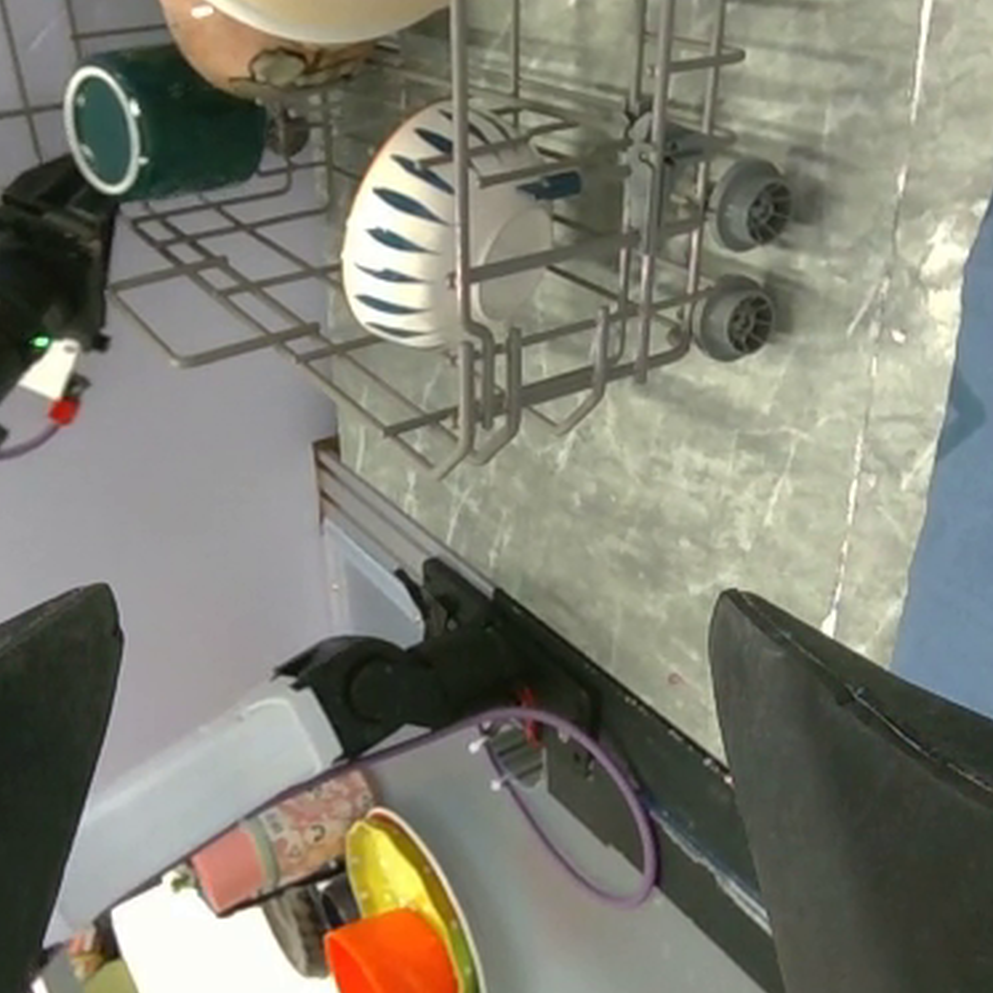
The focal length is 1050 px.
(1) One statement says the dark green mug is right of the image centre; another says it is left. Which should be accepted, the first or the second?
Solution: The second
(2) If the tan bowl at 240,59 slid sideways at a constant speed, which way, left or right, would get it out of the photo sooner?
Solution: Left
